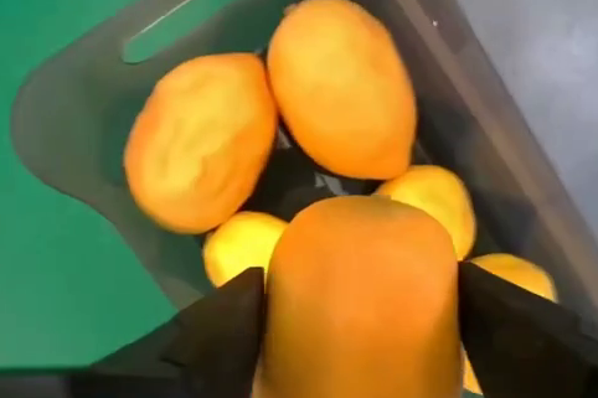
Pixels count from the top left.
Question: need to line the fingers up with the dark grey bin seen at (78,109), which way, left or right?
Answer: Left, judging by the image.

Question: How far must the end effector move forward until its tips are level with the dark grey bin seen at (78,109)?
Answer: I'd say 11.9 centimeters.

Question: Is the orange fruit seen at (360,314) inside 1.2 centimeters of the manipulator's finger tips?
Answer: no

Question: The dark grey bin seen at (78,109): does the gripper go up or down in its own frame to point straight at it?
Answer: It's up.

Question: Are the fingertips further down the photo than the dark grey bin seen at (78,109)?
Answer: Yes.

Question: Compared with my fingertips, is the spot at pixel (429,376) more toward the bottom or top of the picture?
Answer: The spot at pixel (429,376) is closer to the bottom edge than the fingertips.

